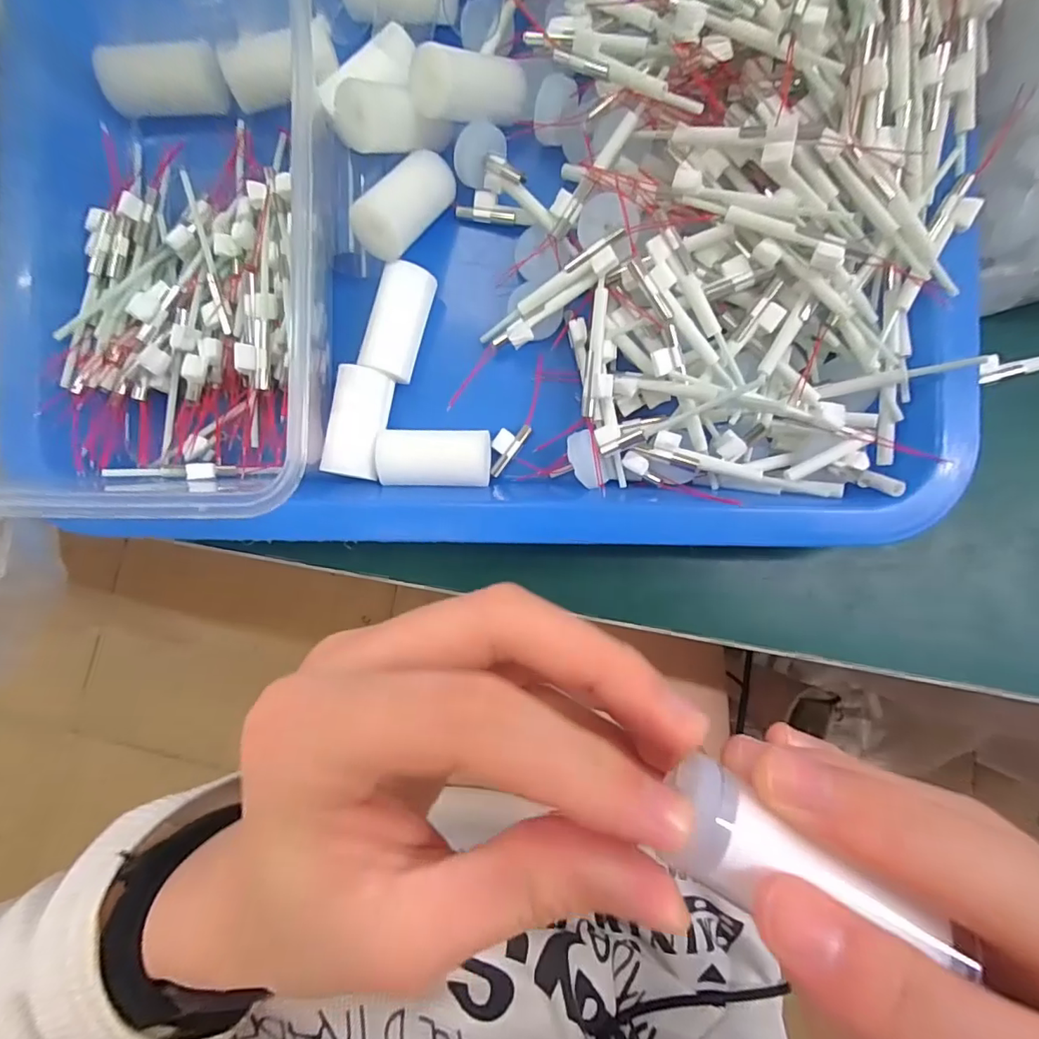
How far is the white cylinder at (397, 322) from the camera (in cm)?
19.9
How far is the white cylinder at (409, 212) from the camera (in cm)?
19.0
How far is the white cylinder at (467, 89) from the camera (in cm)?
18.8
